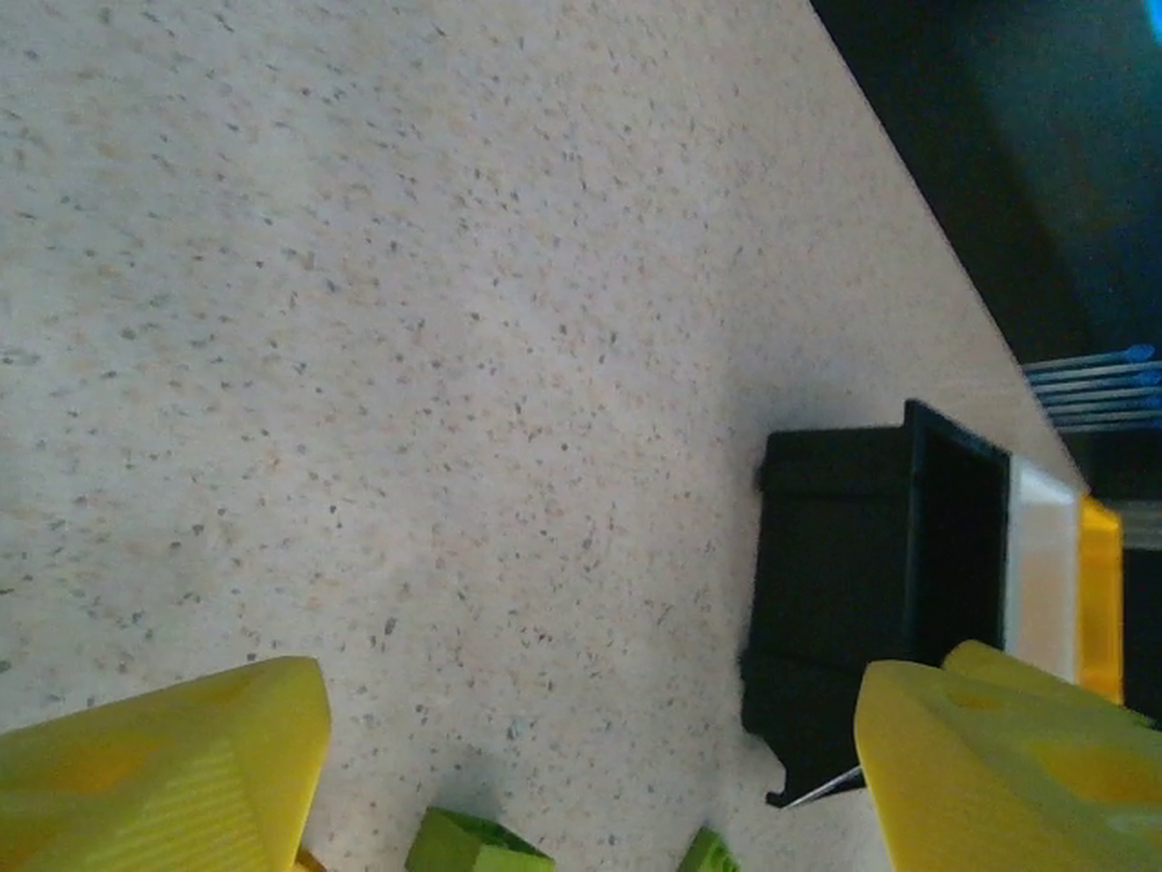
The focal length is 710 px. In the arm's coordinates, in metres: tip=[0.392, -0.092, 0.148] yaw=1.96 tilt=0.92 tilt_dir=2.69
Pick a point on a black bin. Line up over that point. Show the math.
Black bin: at (872, 582)
Where the gripper would land: (246, 591)
Gap right in the picture ≈ 0.229 m
Gap up in the picture ≈ -0.009 m
Picture right, in the arm's axes = (cos(yaw), sin(yaw)) = (cos(1.96), sin(1.96)) = (-0.379, 0.925)
Picture up, in the arm's axes = (-sin(yaw), cos(yaw)) = (-0.925, -0.379)
Move = gap right × picture right + gap up × picture up = 0.229 × (-0.379, 0.925) + (-0.009) × (-0.925, -0.379) = (-0.078, 0.215) m
Target = tip + move = (0.392, -0.092) + (-0.078, 0.215) = (0.314, 0.123) m
Length of the move = √((-0.078)² + 0.215²) = 0.229 m
Lined up before moving (within 0.02 m)? 0.229 ≥ 0.02, so no
